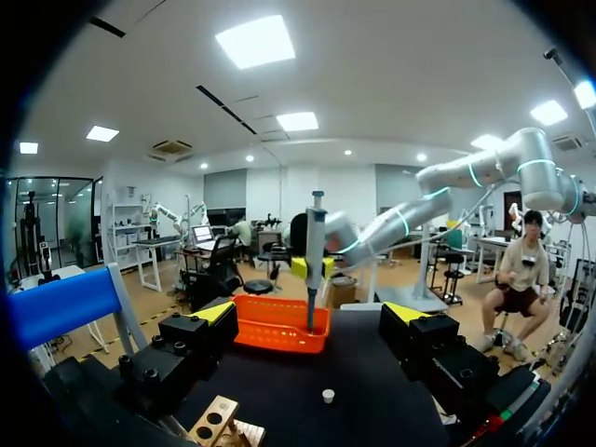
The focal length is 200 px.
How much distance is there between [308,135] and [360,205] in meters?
2.461

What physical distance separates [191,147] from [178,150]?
0.347m

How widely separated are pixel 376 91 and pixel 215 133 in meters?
2.752

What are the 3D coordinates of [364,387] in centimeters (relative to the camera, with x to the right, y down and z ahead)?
(11.7, 31.6, 29.9)

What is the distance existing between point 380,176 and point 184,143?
4.900 m

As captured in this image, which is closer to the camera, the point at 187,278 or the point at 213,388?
the point at 213,388

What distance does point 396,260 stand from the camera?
4.397 meters

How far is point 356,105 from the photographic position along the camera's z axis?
2316 millimetres

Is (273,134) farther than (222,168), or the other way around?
(222,168)

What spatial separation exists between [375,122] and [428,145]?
59.03 inches

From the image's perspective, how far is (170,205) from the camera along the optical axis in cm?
448.3

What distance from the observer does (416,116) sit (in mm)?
2337

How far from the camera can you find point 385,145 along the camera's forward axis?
3.568 m

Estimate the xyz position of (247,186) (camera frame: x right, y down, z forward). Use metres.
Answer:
(-1.751, -1.351, 5.490)

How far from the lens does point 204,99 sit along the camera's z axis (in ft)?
5.992

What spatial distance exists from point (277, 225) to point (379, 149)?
309.0 cm

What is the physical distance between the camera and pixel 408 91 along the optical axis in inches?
68.19

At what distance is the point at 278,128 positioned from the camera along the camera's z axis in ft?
10.332

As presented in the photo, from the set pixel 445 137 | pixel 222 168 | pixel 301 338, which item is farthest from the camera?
pixel 222 168

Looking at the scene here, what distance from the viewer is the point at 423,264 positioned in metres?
2.103

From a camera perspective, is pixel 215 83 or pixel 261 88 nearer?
pixel 215 83

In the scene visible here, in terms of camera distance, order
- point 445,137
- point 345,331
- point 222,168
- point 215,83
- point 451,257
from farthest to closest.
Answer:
point 222,168 → point 445,137 → point 451,257 → point 215,83 → point 345,331

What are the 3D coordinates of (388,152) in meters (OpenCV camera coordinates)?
(1.865, -1.846, 3.985)
